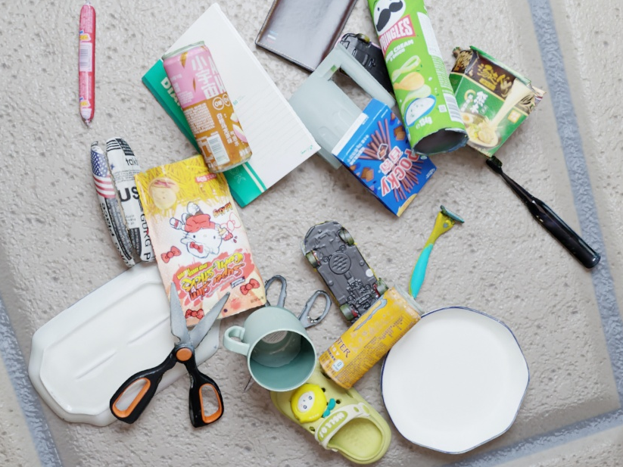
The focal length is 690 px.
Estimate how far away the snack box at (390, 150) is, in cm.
87.7
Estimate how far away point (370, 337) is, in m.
0.880
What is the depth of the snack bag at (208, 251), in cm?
88.5
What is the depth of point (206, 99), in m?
0.802
